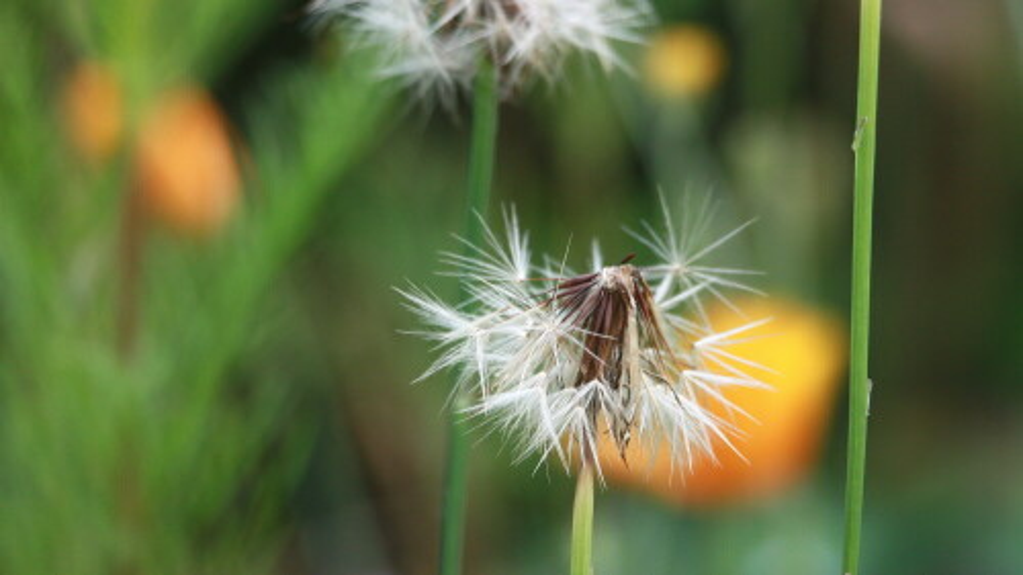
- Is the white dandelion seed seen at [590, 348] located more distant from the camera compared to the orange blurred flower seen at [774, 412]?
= No.
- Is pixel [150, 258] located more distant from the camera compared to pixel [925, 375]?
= No.
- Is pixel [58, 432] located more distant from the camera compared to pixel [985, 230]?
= No.
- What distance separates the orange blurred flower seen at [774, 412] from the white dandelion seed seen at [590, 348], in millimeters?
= 93
